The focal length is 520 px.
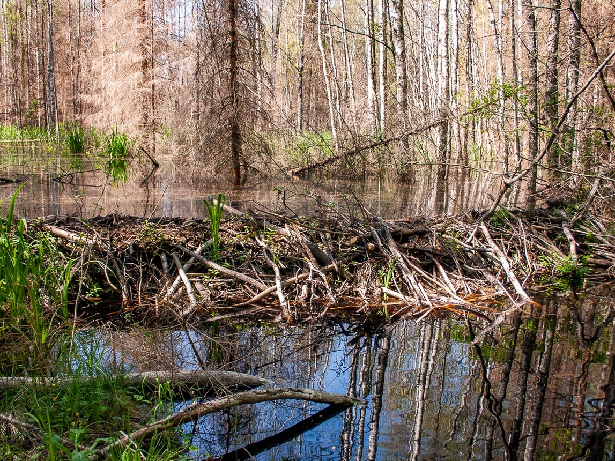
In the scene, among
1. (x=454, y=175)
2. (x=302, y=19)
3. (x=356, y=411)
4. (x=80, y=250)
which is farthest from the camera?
(x=302, y=19)

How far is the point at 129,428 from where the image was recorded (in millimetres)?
2308

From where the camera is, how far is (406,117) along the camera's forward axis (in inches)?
374

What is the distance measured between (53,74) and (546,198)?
85.0 ft

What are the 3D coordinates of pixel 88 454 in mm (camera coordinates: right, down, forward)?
(-881, 899, 2108)

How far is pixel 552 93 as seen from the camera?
7897 mm

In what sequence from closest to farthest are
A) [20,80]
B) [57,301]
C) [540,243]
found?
[57,301] < [540,243] < [20,80]

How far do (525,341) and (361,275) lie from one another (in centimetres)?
160

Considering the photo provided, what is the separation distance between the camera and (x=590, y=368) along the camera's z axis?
327 cm

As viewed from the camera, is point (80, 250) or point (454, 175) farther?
point (454, 175)

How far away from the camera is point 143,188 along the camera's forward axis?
10.6 m

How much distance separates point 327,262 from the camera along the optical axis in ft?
16.1

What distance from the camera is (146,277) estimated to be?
15.7 ft

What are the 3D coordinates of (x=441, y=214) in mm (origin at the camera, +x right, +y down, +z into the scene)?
(1728, -204, 6719)

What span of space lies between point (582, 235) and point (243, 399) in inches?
195

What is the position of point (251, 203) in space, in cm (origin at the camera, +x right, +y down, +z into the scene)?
(-87, -42, 817)

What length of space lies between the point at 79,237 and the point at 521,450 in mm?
3884

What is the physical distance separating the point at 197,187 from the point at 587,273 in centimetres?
744

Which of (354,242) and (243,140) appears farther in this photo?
(243,140)

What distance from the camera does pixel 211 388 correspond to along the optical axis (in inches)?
114

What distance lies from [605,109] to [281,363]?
7.14 metres

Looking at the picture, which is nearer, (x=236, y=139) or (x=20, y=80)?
(x=236, y=139)

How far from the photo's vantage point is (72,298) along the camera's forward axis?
4467mm
